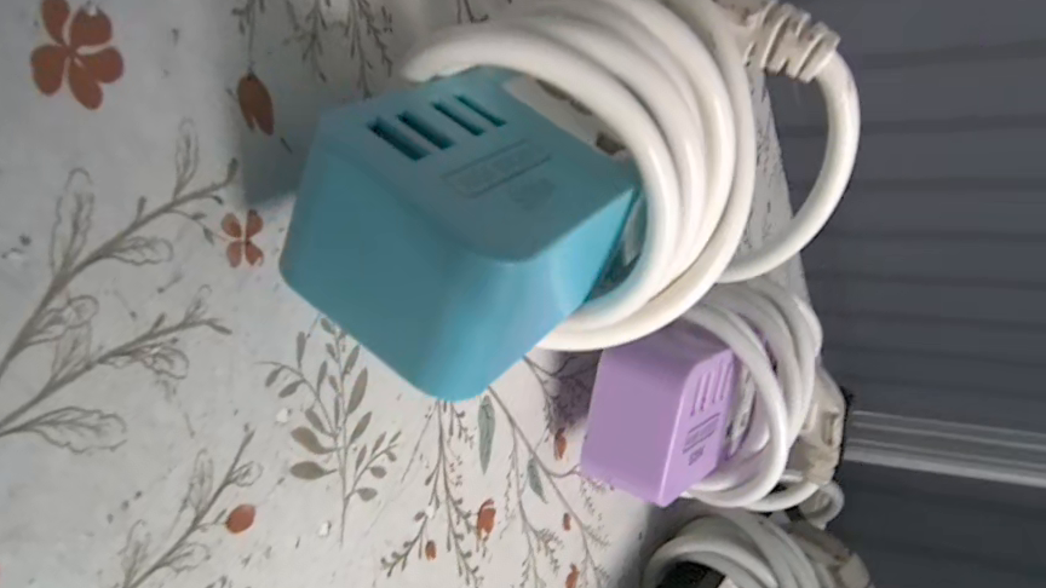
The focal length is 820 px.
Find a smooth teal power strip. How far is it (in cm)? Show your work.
Position in the image: (464, 208)
Edge pixels: (326, 116), (569, 314)
Size in pixels = sqrt((569 - 326)^2 + (314 - 116)^2) = 313 px
Actual size: about 5.8 cm
Distance from the camera = focal length * actual size / size in pixels = 820 * 5.8 / 313 = 15.2 cm
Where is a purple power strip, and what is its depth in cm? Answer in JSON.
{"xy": [673, 374], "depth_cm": 25.5}
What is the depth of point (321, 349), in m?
0.187
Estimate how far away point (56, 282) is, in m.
0.133
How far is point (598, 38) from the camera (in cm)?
17.1
